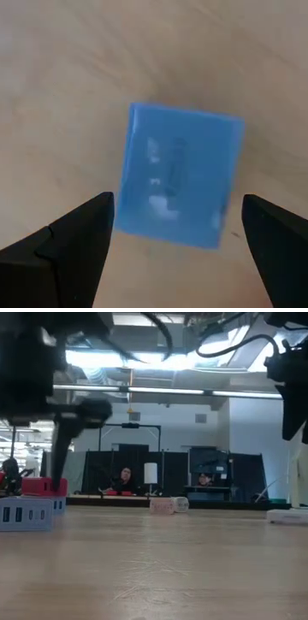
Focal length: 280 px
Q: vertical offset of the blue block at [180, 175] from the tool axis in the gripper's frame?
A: 1.2 centimetres up relative to the gripper axis.
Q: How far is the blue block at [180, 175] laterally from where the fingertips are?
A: From here, 0.1 centimetres to the right.
